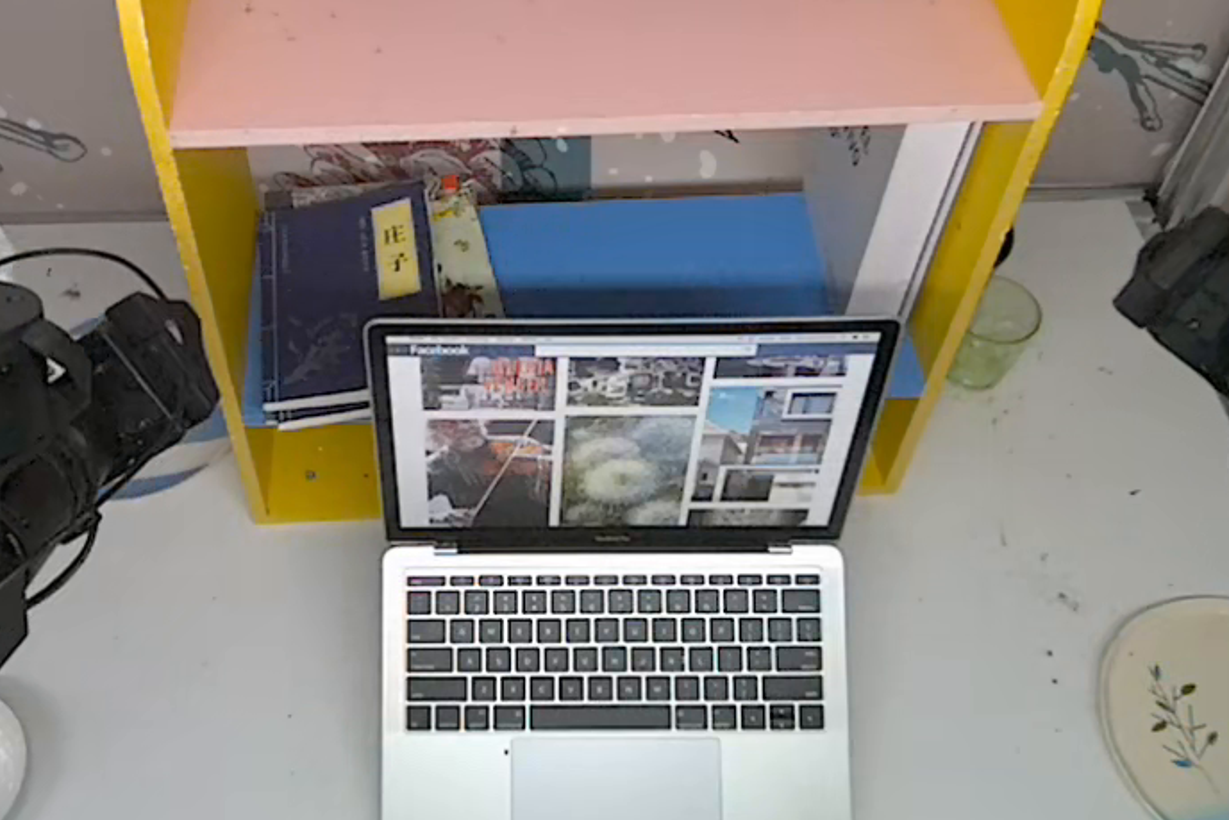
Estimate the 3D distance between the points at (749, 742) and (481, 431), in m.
0.28
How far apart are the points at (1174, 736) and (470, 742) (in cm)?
48.8
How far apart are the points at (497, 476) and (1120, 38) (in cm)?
76.0
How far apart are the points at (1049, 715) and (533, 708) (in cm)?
37.3
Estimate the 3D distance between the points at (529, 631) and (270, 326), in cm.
28.4
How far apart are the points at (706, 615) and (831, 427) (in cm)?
16.1
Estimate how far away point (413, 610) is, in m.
0.85
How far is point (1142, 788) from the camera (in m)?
0.87
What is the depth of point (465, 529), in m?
0.85
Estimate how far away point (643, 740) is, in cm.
84.2
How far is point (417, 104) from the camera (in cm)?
72.5
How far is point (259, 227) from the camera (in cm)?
100.1
